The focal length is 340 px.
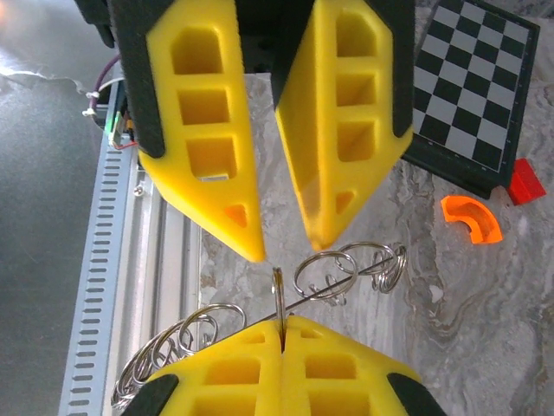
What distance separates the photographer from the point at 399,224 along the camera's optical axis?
1.483 feet

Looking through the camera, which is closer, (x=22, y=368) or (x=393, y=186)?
(x=22, y=368)

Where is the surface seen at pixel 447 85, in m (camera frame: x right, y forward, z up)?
(0.256, 0.505, 0.185)

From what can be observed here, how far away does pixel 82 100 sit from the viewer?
1.503 feet

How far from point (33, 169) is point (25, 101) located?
10.4 cm

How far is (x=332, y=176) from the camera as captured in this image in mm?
85

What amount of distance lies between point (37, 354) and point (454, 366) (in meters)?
0.457

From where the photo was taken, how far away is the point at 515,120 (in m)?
0.497

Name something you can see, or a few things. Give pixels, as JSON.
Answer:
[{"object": "keyring", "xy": [279, 290]}]

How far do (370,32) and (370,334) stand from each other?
0.374 m

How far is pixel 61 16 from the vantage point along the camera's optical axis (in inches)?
19.91

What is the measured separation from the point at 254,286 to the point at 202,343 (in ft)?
0.271

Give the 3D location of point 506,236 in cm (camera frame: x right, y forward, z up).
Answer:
(32.0, 46.8, -3.9)

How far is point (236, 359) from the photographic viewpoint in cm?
7.2

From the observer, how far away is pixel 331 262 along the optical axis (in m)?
0.419

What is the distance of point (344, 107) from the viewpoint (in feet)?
0.275

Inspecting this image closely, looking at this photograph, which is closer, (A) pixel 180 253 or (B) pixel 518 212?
(A) pixel 180 253
